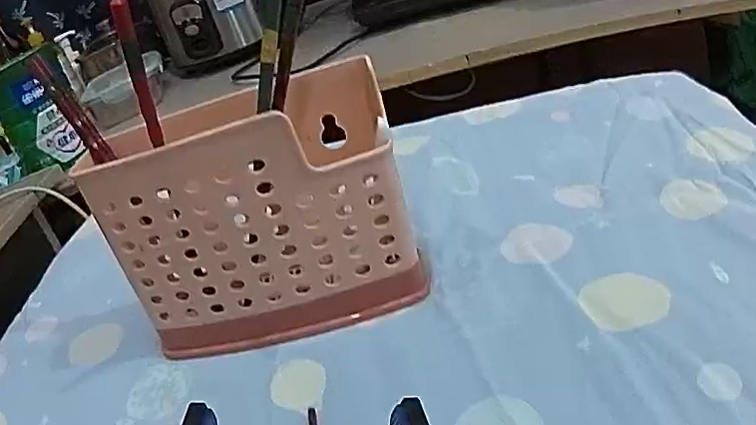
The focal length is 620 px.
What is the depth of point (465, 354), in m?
0.328
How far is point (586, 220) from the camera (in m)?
0.384
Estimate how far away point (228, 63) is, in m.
1.019
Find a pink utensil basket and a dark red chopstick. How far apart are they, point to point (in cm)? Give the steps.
Pink utensil basket: pixel (256, 230), depth ≈ 35.7 cm
Dark red chopstick: pixel (118, 5), depth ≈ 25.6 cm
Difference across the image ≈ 11.4 cm
Depth difference = 35.7 − 25.6 = 10.1 cm
Straight-line distance = √(difference across the image² + depth difference²) = √(11.4² + 10.1²) = 15.2 cm
